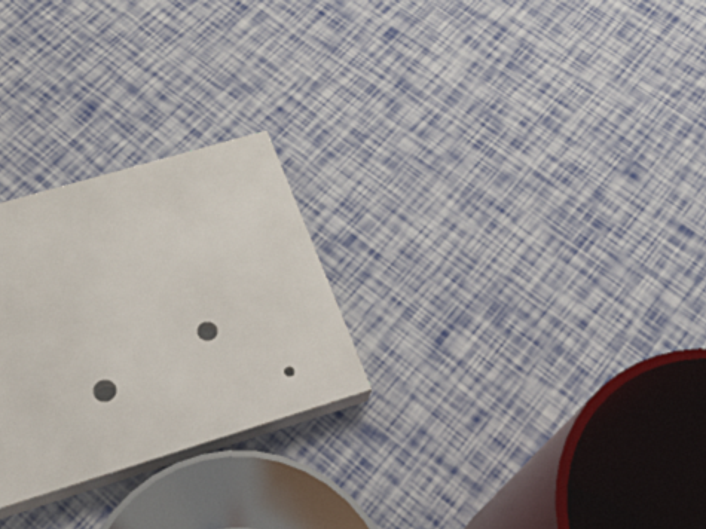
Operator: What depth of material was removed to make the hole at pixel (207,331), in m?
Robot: 0.009
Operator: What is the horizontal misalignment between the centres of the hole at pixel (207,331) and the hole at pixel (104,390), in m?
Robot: 0.062
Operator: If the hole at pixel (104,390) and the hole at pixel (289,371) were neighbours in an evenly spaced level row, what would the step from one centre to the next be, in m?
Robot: 0.095
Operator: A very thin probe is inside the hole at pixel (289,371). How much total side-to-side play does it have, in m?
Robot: 0.006
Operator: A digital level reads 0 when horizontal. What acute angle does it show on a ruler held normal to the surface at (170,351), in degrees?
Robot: 90
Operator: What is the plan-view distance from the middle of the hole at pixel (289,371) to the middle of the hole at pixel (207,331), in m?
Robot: 0.048
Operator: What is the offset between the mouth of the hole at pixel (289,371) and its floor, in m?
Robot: 0.006
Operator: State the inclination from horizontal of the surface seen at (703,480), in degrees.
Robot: 90
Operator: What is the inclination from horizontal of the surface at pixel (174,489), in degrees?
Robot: 38
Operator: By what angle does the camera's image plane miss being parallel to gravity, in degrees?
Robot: 63
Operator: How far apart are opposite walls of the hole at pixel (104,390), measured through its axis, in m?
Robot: 0.012
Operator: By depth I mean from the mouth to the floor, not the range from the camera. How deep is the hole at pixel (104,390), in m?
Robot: 0.011
